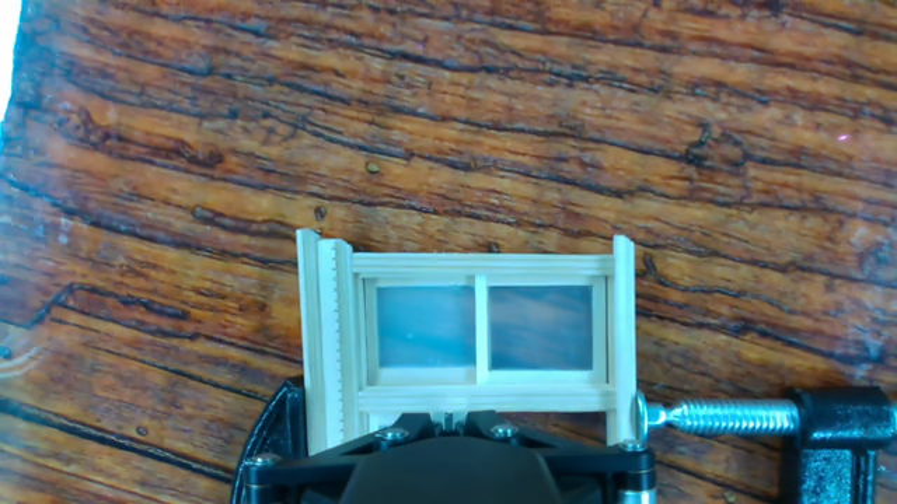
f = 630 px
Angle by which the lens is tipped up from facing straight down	6 degrees
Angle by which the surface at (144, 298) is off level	0 degrees
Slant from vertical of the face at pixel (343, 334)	51 degrees
